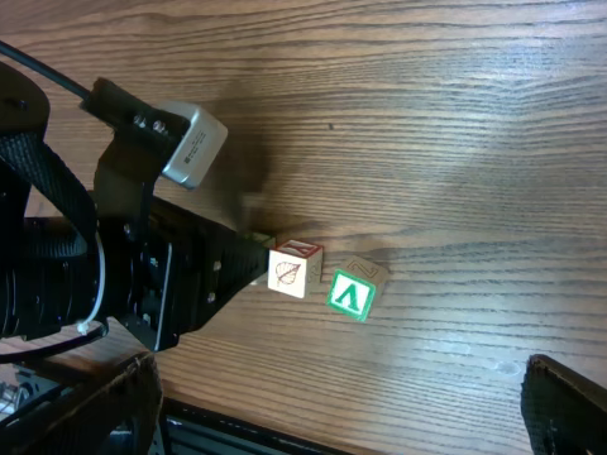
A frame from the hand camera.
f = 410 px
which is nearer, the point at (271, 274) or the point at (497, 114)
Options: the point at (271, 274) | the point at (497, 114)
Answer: the point at (497, 114)
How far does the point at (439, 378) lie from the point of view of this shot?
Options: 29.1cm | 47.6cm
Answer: 29.1cm
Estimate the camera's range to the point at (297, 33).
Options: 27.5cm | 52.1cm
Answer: 27.5cm
